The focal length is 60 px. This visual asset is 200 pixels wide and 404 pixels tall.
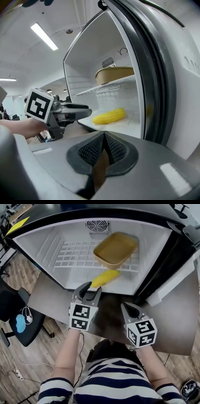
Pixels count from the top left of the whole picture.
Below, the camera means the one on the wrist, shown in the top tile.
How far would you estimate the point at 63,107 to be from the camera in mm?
158

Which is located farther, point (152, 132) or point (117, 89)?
point (117, 89)

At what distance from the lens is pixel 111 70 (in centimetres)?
18.0

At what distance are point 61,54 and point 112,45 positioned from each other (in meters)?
3.65

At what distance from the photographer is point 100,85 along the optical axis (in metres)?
0.21

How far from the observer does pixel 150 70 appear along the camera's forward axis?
0.174ft

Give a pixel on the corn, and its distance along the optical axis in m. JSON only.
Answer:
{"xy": [109, 116], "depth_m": 0.251}

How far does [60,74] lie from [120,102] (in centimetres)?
346.8

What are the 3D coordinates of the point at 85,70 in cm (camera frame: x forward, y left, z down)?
(44.2, 11.6, -23.9)

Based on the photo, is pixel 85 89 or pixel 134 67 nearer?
pixel 134 67

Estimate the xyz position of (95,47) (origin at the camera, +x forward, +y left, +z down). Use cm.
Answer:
(26.4, 2.9, -28.6)

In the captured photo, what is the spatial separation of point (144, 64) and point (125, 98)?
29.3 cm

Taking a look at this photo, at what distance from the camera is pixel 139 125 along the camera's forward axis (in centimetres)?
17.7

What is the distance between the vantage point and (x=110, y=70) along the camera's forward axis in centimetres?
18.0

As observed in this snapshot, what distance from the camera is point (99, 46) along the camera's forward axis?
0.838 feet

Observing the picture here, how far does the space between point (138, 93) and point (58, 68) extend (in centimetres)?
372.4

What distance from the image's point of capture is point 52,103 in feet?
0.45

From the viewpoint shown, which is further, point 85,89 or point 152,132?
point 85,89
